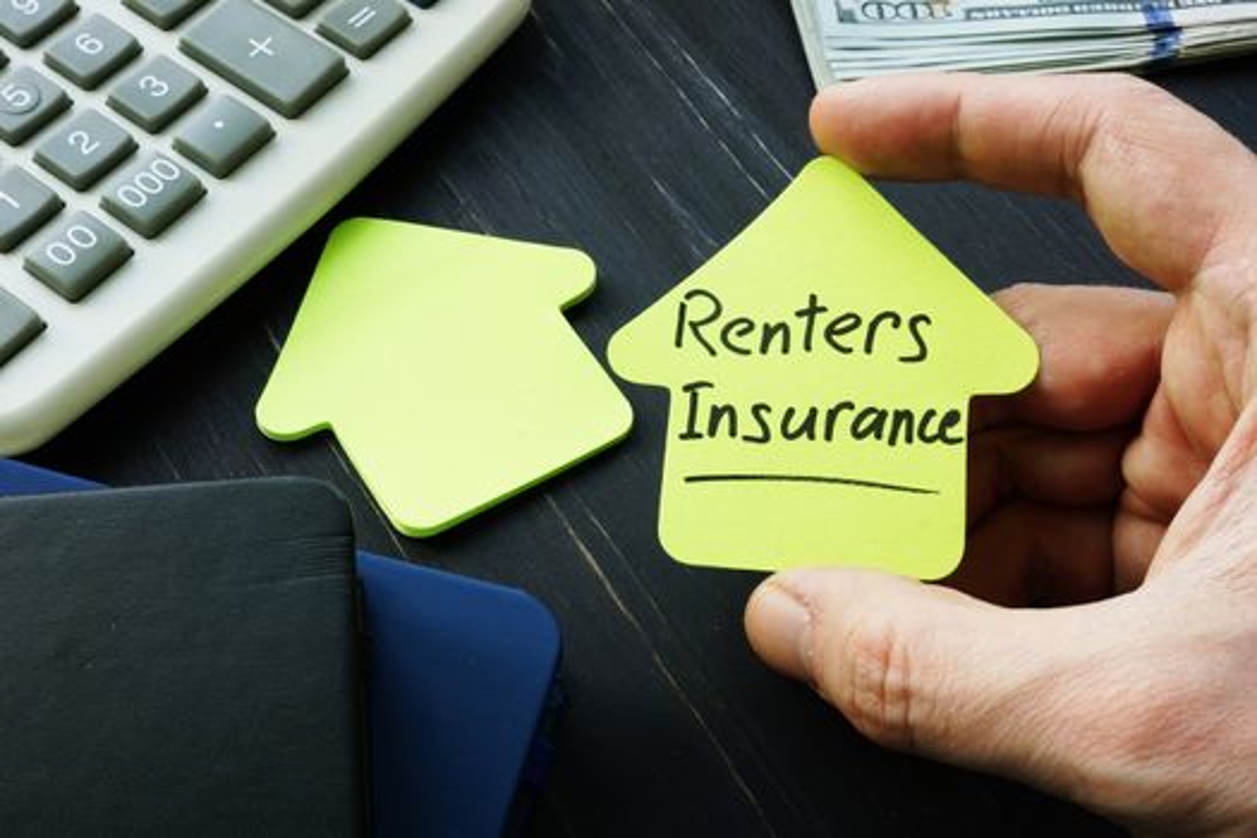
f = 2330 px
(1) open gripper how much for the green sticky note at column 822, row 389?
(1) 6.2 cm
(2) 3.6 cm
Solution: (1)
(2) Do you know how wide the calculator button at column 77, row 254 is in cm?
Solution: 1.7 cm
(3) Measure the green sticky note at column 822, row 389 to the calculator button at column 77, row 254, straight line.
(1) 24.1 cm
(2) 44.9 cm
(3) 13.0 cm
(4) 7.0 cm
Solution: (3)
